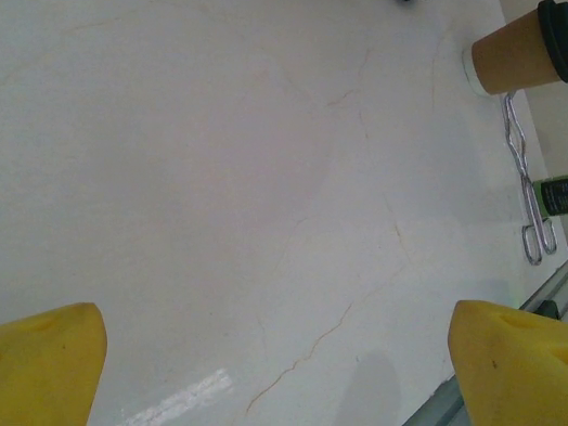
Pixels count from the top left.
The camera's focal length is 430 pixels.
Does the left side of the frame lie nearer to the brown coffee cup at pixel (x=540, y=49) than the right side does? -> No
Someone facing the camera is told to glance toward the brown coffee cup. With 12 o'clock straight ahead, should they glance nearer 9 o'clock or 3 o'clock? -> 9 o'clock
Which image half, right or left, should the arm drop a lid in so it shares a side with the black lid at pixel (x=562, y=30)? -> Right
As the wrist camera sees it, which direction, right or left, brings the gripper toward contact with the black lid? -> Right
